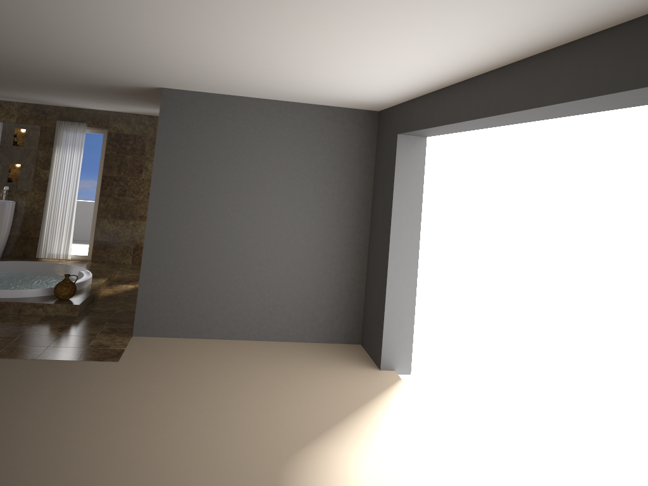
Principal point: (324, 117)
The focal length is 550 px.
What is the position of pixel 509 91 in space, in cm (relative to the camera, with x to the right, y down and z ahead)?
(110, -15, 323)

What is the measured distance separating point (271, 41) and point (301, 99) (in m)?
2.45

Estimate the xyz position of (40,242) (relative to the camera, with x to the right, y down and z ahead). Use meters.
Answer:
(-4.56, 2.01, 8.79)

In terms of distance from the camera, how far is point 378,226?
562 cm

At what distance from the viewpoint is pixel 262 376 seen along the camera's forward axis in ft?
15.3

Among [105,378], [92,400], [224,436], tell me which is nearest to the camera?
[224,436]

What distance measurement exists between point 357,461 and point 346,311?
2.40 m

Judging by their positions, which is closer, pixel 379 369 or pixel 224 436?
pixel 224 436

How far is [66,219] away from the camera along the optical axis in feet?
29.3

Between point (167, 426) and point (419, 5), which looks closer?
point (419, 5)

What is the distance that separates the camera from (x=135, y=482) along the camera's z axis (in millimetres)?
2976

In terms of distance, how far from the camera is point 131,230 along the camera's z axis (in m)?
9.10

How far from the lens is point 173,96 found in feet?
18.6

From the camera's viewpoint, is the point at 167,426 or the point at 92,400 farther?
the point at 92,400

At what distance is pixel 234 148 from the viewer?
18.9 ft

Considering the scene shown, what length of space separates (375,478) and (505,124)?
7.70ft

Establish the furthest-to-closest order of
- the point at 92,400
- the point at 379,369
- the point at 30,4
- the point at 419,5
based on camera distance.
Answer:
the point at 379,369
the point at 92,400
the point at 30,4
the point at 419,5

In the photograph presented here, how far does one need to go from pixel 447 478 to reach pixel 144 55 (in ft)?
11.2

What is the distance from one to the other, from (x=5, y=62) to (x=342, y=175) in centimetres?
342

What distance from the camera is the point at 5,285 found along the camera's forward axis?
6644 millimetres

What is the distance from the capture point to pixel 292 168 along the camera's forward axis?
19.1ft

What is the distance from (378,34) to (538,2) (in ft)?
2.93

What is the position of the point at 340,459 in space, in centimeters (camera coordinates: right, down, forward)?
(10, 213, 341)
